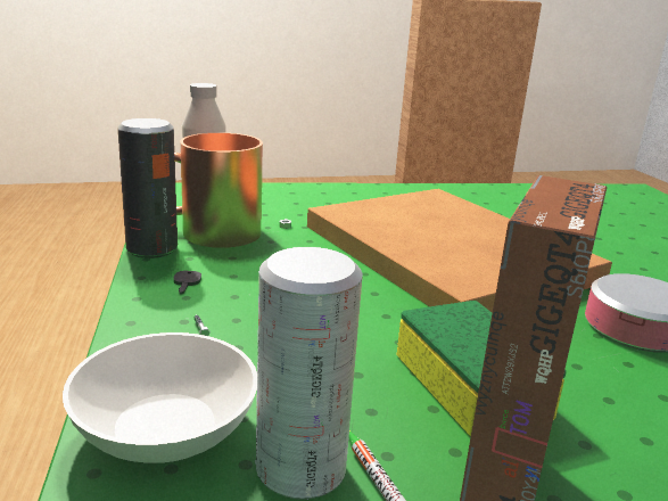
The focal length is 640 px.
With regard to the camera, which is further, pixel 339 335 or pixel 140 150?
pixel 140 150

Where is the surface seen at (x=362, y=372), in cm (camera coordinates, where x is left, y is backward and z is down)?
(-2.1, -47.6, 9.1)

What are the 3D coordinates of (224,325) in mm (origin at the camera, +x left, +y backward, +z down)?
(91, -527, 62)

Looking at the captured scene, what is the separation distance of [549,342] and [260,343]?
0.464ft

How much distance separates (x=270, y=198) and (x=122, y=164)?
0.859 ft

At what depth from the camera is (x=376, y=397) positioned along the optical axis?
1.471 feet

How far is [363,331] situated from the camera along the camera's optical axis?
1.745ft

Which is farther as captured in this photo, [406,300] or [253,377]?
[406,300]

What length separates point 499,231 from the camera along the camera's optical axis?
704 millimetres

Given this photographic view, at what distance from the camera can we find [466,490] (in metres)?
0.329

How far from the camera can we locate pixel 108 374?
416mm

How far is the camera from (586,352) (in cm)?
52.5

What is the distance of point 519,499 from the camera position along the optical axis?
0.317 meters

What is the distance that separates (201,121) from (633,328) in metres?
0.484

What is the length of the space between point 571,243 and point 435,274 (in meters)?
0.324

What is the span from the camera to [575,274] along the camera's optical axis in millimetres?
269

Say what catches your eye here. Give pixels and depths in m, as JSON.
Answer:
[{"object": "mug", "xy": [221, 188], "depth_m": 0.651}, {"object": "box", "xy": [526, 358], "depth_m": 0.291}, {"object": "can", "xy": [642, 312], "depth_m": 0.522}]

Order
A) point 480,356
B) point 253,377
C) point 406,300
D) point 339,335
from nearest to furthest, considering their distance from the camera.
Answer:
point 339,335
point 253,377
point 480,356
point 406,300
